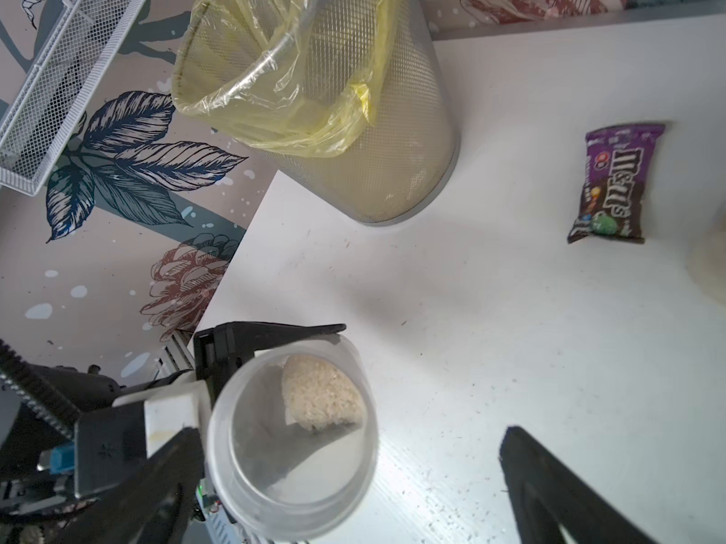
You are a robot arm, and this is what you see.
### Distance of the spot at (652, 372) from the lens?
Approx. 10.7 inches.

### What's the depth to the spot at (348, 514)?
Approx. 4.4 inches.

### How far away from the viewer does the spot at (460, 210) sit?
Approx. 16.1 inches.

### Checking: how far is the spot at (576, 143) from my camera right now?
Approx. 14.1 inches.

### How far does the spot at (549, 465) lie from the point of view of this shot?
Approx. 3.1 inches.

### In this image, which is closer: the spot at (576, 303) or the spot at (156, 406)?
The spot at (156, 406).

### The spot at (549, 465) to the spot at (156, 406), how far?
Approx. 5.7 inches.

